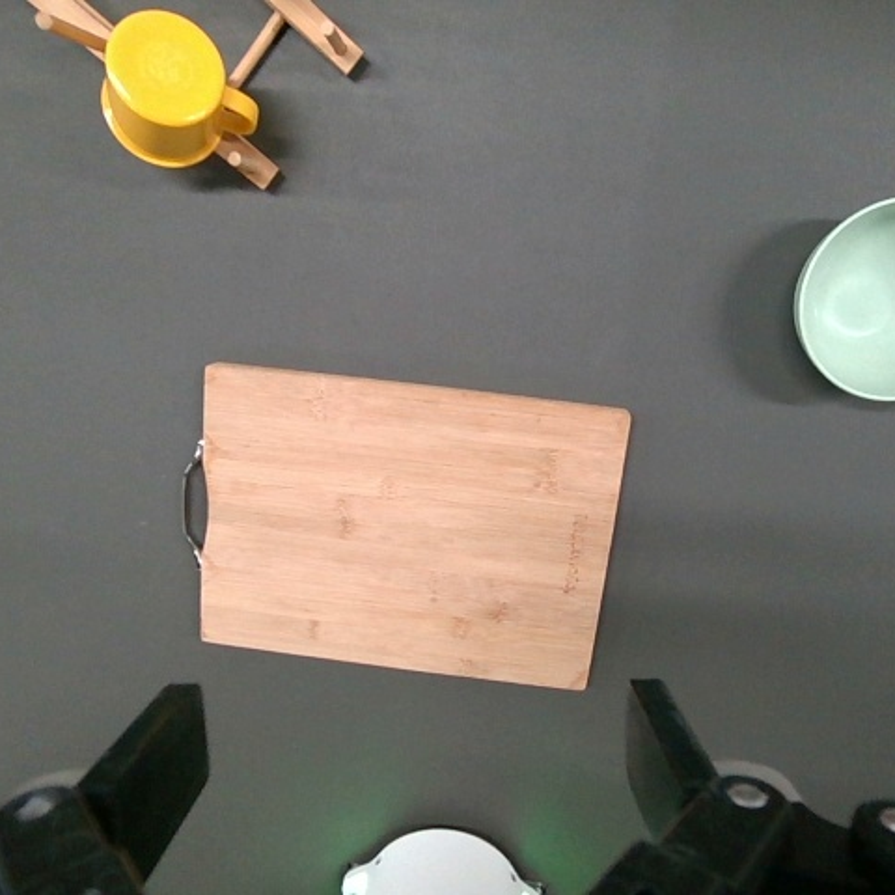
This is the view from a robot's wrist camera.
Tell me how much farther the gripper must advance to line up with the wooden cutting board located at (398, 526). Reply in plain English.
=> The fingertips would draw even with the wooden cutting board after a forward move of 41.2 cm.
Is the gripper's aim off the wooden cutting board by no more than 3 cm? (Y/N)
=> N
